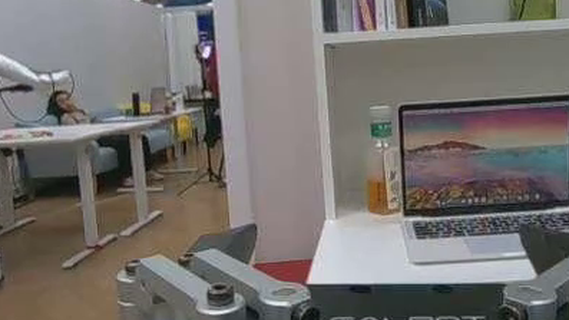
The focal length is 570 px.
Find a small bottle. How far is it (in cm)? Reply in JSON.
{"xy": [381, 175], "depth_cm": 105.1}
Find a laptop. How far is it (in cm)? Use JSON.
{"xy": [488, 162], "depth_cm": 96.6}
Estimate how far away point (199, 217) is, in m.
4.125
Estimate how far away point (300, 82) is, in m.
1.278
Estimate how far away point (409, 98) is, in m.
1.267
